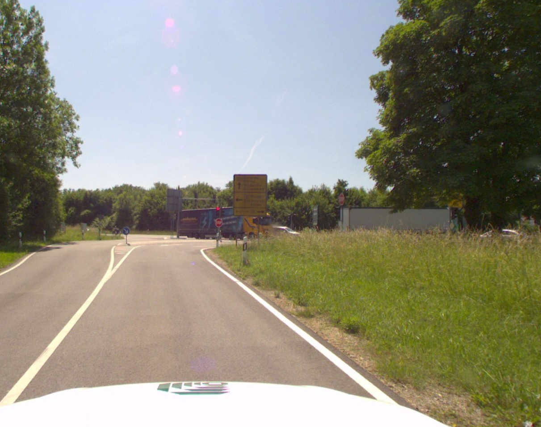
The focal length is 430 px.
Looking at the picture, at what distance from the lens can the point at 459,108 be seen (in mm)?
20707

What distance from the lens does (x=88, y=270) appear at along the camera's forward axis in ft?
42.1

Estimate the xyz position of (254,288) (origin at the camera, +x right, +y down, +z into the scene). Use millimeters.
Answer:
(-437, 1641, 9592)

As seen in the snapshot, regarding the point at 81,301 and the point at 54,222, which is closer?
the point at 81,301

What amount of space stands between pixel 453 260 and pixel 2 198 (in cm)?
2752

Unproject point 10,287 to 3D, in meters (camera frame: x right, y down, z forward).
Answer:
(-6.18, 1.73, 9.27)

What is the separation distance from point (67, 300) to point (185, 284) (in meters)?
3.20

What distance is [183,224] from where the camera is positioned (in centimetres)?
6077

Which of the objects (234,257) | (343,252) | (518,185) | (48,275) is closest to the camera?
(48,275)

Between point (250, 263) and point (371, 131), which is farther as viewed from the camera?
point (371, 131)

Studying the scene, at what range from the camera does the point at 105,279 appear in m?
10.7

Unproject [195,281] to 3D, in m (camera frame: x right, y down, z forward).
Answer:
(-1.97, 1.69, 10.69)

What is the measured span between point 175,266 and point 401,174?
1181 centimetres

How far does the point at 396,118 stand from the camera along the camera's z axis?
2170 centimetres

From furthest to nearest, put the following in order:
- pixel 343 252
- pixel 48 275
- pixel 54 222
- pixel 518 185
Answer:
pixel 54 222
pixel 518 185
pixel 343 252
pixel 48 275

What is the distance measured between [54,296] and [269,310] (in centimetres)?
439

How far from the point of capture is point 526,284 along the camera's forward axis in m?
7.69

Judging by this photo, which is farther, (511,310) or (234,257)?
(234,257)

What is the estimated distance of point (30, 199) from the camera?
113ft

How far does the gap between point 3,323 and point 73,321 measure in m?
1.03

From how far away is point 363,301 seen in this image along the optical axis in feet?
29.3

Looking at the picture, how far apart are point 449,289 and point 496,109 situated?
12561mm

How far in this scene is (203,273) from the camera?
40.9ft
